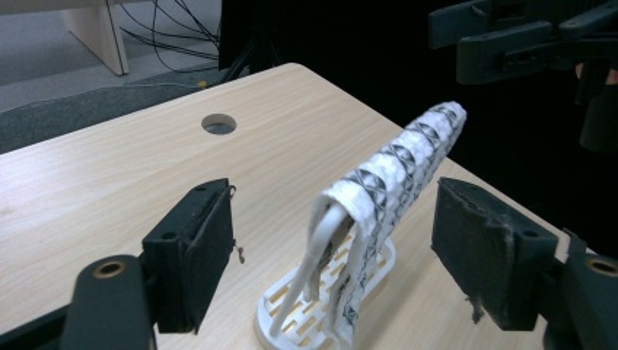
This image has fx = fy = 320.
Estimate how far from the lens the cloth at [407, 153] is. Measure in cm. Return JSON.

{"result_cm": 17.0}

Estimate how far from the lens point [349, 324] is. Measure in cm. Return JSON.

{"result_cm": 21.8}

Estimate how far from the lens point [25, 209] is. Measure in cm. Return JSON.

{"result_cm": 30.9}

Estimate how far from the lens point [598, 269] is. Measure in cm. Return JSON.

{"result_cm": 6.1}

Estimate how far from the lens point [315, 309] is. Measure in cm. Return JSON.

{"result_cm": 28.8}

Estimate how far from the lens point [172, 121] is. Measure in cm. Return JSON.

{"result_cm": 44.0}

